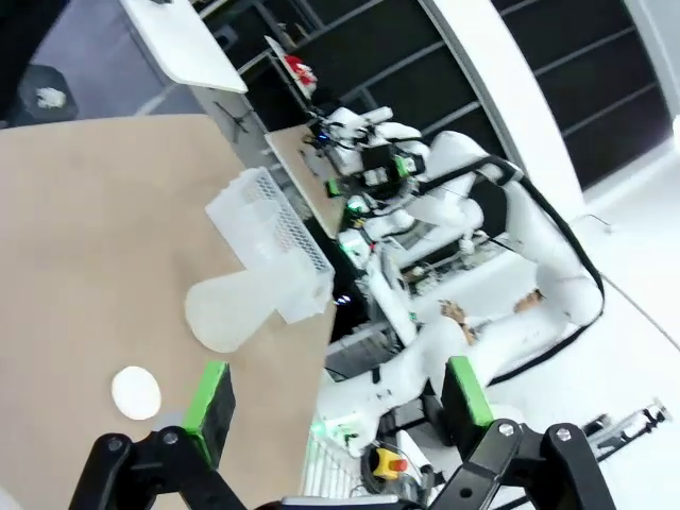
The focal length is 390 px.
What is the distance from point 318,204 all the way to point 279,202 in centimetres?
106.1

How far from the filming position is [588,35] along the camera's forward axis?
3.530 m

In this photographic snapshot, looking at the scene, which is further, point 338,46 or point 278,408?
point 338,46

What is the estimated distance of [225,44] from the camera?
4050 millimetres

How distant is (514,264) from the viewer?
171.97 inches

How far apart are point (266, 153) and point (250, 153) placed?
40.1cm

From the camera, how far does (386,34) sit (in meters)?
3.874

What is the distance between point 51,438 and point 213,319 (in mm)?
261

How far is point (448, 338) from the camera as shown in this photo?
85.5 centimetres

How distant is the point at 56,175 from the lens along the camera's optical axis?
1.146 feet

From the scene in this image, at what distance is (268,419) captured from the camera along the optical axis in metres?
0.504

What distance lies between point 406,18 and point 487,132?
1.686m

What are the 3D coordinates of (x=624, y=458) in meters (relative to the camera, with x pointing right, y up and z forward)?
(2.033, -1.398, 1.926)

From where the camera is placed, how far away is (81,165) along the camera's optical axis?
0.396 meters

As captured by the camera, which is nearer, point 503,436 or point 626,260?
point 503,436

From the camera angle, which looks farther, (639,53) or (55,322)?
(639,53)

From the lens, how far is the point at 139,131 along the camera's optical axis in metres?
0.554

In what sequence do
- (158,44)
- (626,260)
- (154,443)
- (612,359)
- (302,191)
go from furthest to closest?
(626,260) > (612,359) > (302,191) > (158,44) > (154,443)

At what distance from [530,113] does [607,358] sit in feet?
9.585

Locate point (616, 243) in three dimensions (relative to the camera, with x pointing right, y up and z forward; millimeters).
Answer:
(3091, 203, 3491)

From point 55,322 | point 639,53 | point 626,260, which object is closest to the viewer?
point 55,322

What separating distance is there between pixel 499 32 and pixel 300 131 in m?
3.055

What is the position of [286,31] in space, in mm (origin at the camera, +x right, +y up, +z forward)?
(-623, 2742, 3976)
